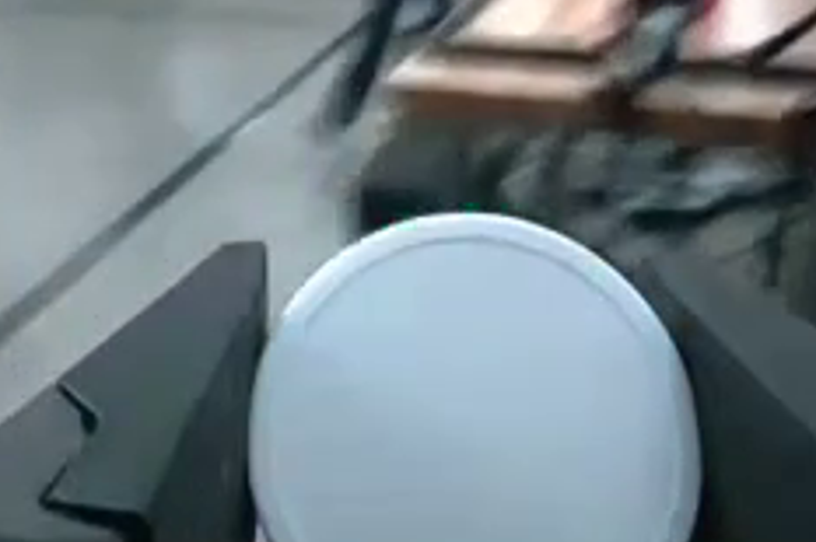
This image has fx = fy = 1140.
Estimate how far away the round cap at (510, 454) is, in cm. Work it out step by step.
Actual size ≈ 3.5 cm
Endpoints: (250, 454), (698, 454)
Size in the image = 698 - 250 = 448 px
Depth = focal length * actual size / size in the image = 1140 * 3.5 / 448 = 8.9 cm
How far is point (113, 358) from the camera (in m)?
0.079
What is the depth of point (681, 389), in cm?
9.1
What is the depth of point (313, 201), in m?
3.406
